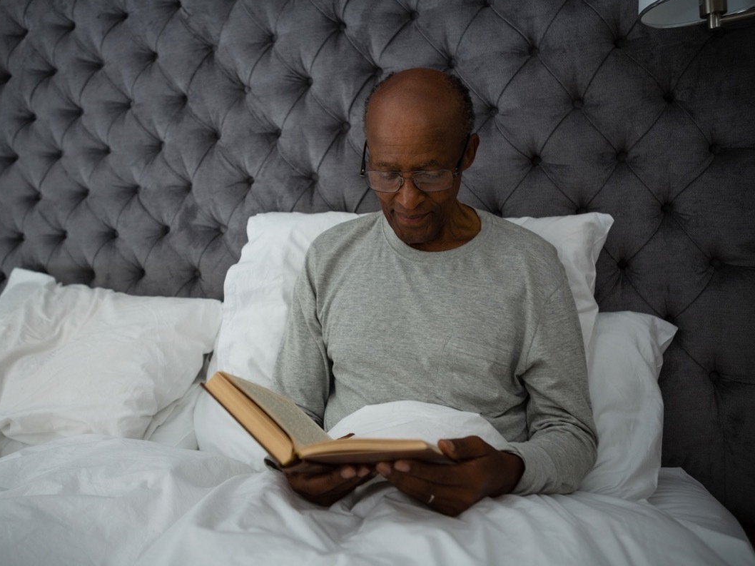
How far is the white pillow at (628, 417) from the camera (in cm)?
106.1
